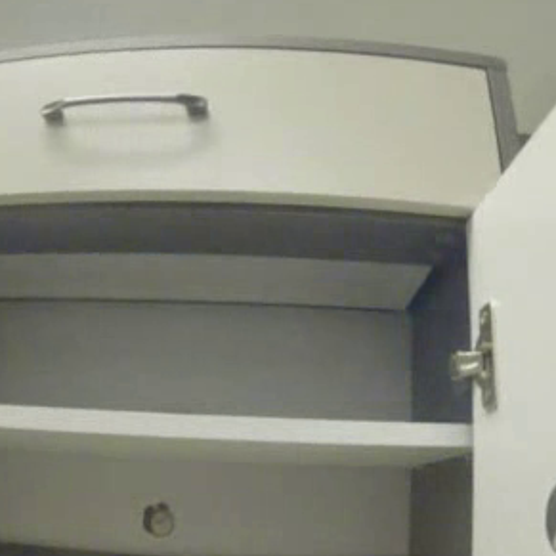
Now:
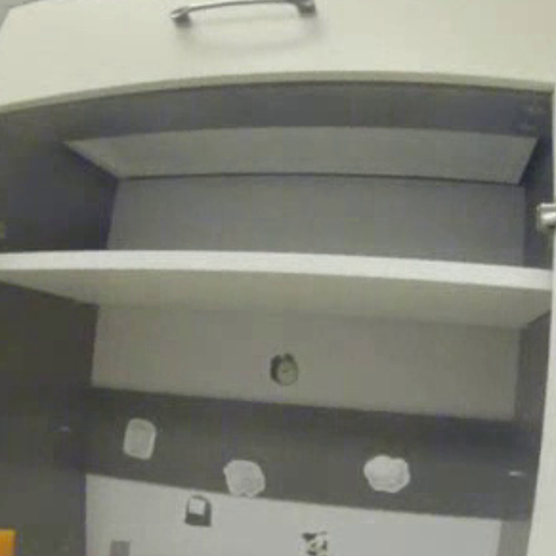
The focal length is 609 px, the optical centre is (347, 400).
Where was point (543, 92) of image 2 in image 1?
[457, 219]
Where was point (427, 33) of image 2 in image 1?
[331, 146]
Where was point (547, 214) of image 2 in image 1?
[464, 364]
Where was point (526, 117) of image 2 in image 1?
[435, 245]
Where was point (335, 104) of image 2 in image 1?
[221, 228]
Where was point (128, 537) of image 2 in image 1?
out of view
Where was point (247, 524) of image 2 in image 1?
out of view
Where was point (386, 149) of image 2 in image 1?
[269, 276]
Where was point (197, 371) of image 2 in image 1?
[61, 519]
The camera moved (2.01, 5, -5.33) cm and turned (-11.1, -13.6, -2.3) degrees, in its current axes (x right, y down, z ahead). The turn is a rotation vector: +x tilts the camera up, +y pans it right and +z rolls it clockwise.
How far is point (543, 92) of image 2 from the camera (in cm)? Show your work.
Match in image 1: (457, 219)
Lens distortion: too large to triangulate
Estimated depth ≈ 34.5 cm
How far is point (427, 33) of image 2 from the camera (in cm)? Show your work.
Match in image 1: (331, 146)
Lens distortion: too large to triangulate
Estimated depth ≈ 35.0 cm
